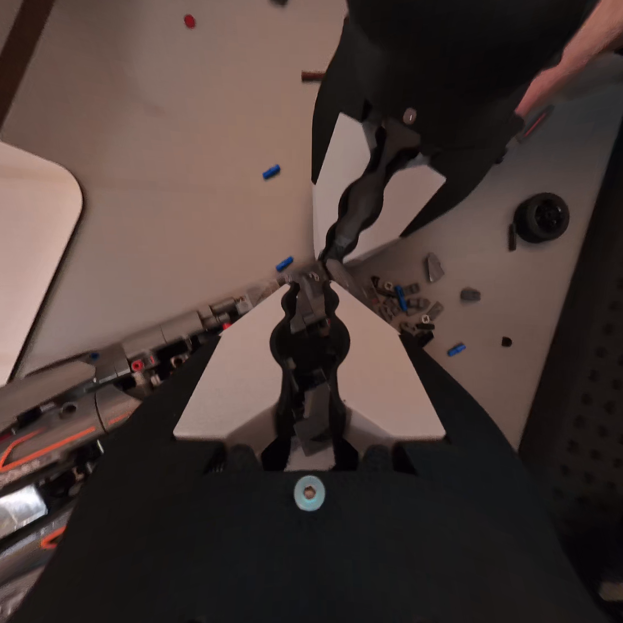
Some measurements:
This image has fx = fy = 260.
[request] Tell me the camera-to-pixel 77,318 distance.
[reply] 8.1 inches
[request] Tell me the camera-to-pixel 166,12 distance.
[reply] 8.4 inches
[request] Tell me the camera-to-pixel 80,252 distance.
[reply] 8.1 inches
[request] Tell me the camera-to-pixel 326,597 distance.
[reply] 1.5 inches
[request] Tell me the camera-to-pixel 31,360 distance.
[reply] 8.0 inches
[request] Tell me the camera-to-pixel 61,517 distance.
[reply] 5.1 inches
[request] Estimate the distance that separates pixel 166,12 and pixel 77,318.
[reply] 10.2 inches
